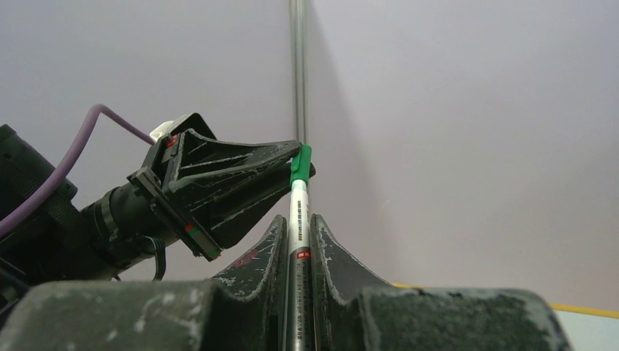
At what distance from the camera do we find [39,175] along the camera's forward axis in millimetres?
206

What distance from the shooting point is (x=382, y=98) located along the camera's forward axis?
76.7 cm

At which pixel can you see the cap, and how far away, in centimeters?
[299, 167], 18.7 centimeters

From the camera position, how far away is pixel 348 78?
0.817 meters

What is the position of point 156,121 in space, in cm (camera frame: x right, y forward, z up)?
(-30.1, 61.6, 10.9)

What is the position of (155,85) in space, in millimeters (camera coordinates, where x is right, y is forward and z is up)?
(-301, 613, 180)

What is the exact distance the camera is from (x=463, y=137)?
0.667m

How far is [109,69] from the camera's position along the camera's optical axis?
1.823ft

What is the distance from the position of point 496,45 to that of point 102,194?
2.561 feet

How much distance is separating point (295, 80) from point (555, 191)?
2.174 feet

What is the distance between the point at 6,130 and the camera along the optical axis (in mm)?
198

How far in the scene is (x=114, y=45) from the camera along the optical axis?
56.1cm

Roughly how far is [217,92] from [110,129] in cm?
24.4

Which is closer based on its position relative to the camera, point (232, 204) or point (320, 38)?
point (232, 204)

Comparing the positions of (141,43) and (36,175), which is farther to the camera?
(141,43)

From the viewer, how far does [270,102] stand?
32.91 inches

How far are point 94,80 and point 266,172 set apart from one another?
516 mm

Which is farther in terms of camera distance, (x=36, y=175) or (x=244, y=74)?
(x=244, y=74)
